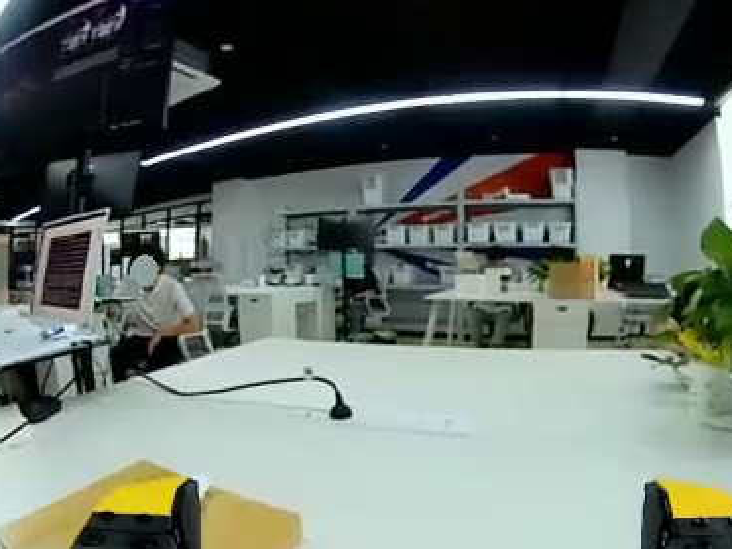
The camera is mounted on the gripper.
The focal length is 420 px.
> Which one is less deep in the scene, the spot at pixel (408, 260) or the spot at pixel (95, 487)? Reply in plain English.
Closer: the spot at pixel (95, 487)
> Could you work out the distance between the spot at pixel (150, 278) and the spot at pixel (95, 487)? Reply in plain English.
It's about 2.3 meters.
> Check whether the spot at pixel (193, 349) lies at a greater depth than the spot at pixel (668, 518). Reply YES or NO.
YES
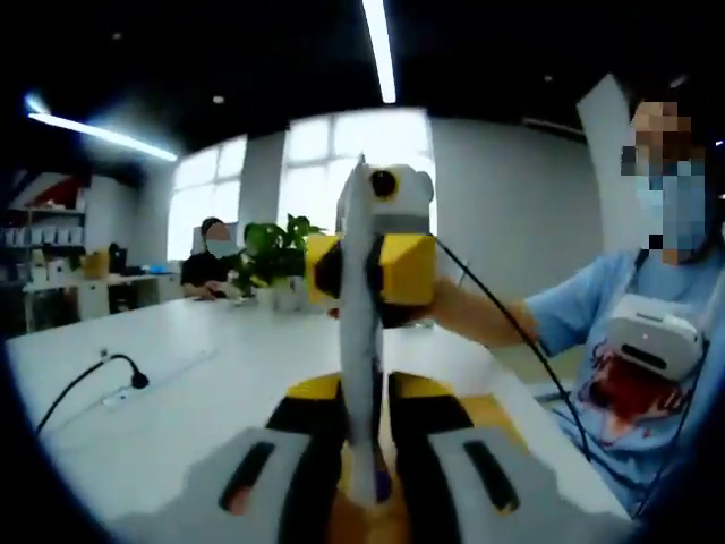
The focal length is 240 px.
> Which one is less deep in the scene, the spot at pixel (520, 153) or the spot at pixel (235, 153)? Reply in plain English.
Closer: the spot at pixel (520, 153)
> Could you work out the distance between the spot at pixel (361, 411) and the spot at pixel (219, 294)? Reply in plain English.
It's about 1.2 meters.
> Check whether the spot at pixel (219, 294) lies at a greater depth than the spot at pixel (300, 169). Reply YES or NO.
NO
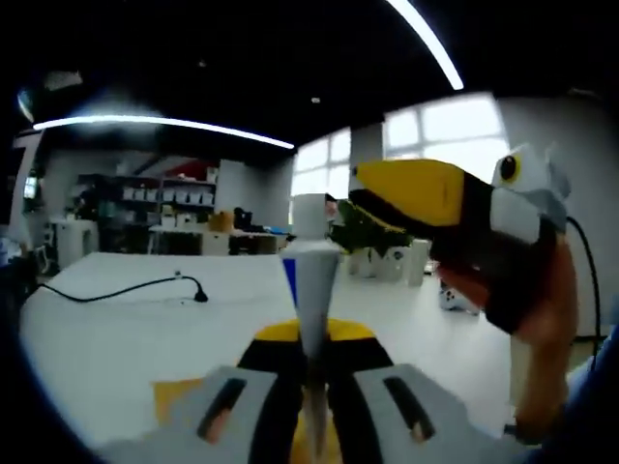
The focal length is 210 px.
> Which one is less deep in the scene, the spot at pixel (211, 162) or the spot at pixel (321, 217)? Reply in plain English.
Closer: the spot at pixel (321, 217)
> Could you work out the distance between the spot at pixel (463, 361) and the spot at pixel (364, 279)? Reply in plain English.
It's about 0.6 meters.
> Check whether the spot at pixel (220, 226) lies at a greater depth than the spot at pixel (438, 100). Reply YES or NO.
YES
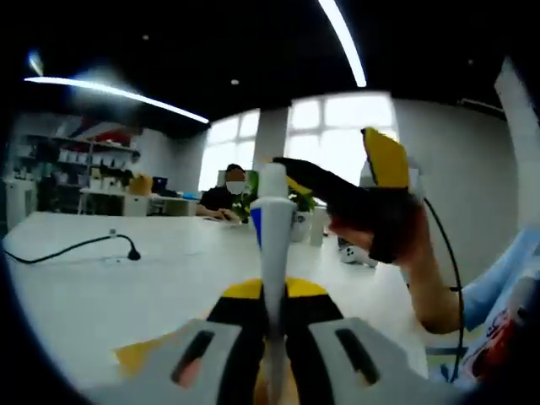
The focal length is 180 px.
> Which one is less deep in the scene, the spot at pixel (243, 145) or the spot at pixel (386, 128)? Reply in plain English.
Closer: the spot at pixel (386, 128)
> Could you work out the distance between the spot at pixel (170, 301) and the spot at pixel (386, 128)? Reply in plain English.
It's about 2.7 meters.
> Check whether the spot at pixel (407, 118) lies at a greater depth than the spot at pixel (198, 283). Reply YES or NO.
YES
